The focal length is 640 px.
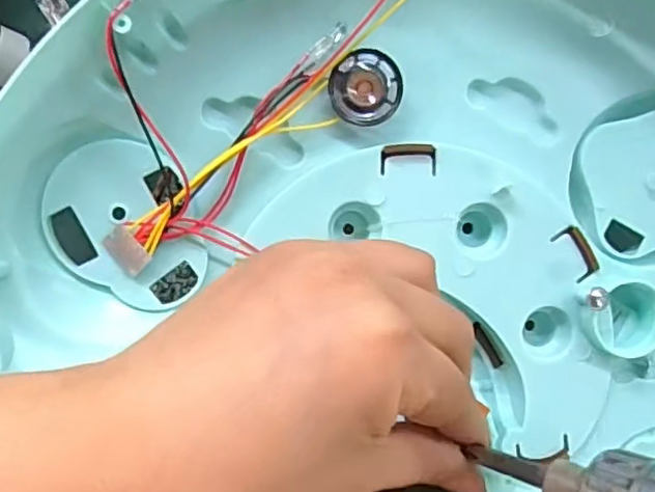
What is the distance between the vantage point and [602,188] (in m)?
0.261

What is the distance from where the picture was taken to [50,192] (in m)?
0.230

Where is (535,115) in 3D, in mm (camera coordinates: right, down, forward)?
(84, -53, 259)

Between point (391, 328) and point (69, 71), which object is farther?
point (69, 71)

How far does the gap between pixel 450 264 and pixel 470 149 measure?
0.150 ft

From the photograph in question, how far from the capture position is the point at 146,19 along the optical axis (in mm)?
220

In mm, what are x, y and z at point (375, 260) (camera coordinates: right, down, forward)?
(13, 4, 174)

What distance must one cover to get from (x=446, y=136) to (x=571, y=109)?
0.054m

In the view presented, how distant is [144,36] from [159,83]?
17 millimetres

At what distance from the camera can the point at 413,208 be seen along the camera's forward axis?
24.8 cm

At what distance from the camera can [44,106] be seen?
8.51 inches

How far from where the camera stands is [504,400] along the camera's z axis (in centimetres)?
27.2

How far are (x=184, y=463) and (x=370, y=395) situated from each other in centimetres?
4.6

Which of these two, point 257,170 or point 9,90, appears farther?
point 257,170

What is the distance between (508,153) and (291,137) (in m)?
0.087

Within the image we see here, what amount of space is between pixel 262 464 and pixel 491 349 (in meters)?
0.156

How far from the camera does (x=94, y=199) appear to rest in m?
0.235

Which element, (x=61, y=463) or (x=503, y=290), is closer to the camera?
(x=61, y=463)

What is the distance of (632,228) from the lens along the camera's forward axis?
0.263 meters

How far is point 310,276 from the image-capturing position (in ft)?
0.527

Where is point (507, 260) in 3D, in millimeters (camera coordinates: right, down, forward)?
(72, 6, 254)

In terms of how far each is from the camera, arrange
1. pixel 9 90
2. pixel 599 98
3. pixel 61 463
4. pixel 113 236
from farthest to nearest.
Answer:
1. pixel 599 98
2. pixel 113 236
3. pixel 9 90
4. pixel 61 463

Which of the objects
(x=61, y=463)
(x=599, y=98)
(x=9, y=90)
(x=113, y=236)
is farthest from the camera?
(x=599, y=98)
